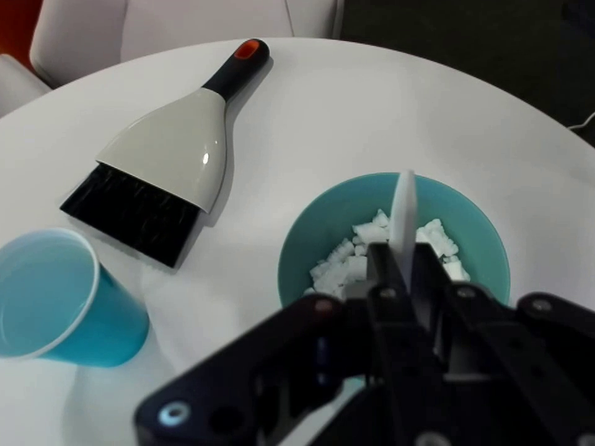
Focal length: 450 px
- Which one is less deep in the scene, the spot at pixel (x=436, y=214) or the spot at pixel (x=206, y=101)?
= spot at pixel (x=436, y=214)
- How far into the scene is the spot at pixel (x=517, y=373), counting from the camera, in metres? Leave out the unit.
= 0.087
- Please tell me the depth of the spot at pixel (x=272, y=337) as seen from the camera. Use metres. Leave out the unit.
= 0.106
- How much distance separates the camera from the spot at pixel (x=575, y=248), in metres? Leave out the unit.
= 0.394
